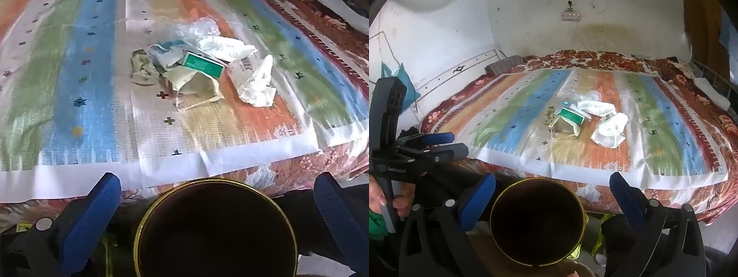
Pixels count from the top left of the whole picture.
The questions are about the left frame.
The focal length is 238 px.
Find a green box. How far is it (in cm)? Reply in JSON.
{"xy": [204, 65], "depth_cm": 39.3}
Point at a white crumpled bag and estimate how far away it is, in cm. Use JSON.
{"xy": [257, 83], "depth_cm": 42.6}
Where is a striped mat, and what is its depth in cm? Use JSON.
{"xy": [67, 71], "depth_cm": 39.3}
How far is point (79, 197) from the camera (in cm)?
27.5
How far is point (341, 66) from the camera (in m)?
0.668
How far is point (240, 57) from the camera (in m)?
0.479
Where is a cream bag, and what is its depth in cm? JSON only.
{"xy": [194, 88], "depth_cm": 42.4}
